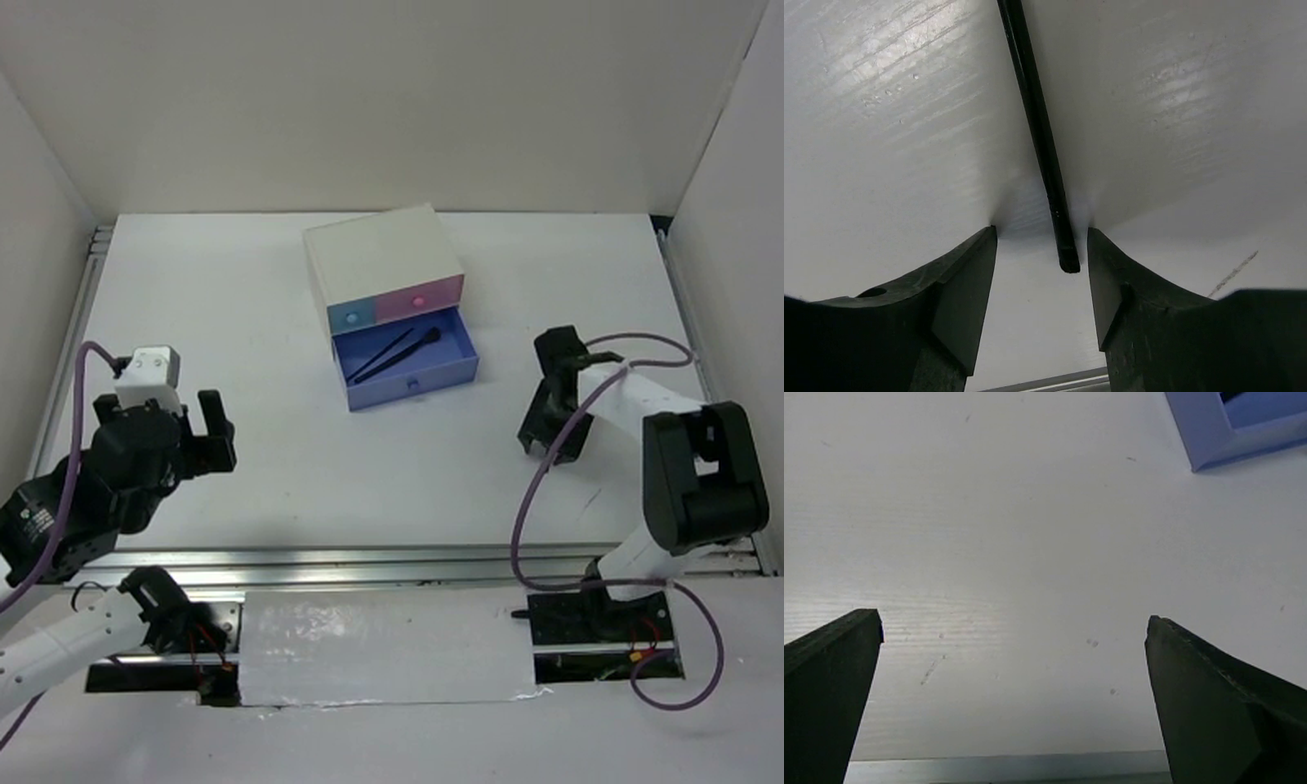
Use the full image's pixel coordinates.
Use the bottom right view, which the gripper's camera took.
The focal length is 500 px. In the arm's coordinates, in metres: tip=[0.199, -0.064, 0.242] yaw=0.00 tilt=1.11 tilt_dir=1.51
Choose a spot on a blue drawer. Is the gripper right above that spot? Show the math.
Blue drawer: at (1282, 433)
Where the gripper would land: (987, 659)
Error right in the image ≈ 0.225 m
Error up in the image ≈ 0.176 m
Image right, in the arm's axes = (cos(yaw), sin(yaw)) = (cos(0.00), sin(0.00)) = (1.000, 0.000)
Image up, in the arm's axes = (-sin(yaw), cos(yaw)) = (0.000, 1.000)
Move = error right × image right + error up × image up = 0.225 × (1.000, 0.000) + 0.176 × (0.000, 1.000) = (0.225, 0.176) m
New position = tip + move = (0.199, -0.064) + (0.225, 0.176) = (0.424, 0.112) m
Length of the move = √(0.225² + 0.176²) = 0.286 m
Lined up (within 0.02 m)? 0.286 ≥ 0.02, so no
